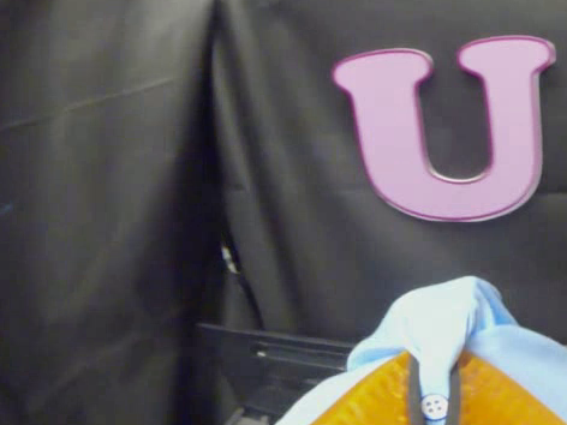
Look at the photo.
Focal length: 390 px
Along the camera's viewing axis, the washing machine @ column 270, row 366 is 490 mm out.
The spot at pixel column 342, row 162 has a depth from the camera of 613 mm.
Comparing the spot at pixel column 326, row 30 with the spot at pixel column 365, row 209, the nearer to the camera is the spot at pixel column 326, row 30.
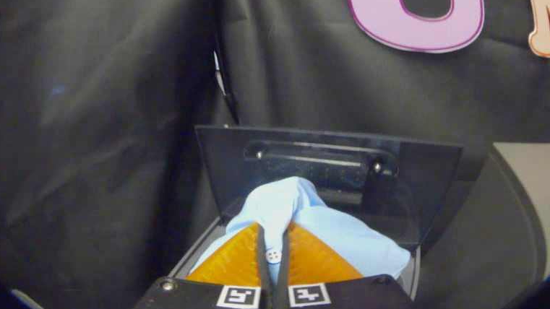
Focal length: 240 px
Along the camera's viewing axis, the washing machine lid @ column 418, row 183 is 245 mm out.
The spot at pixel column 178, row 134 has a depth from the camera of 412 mm.
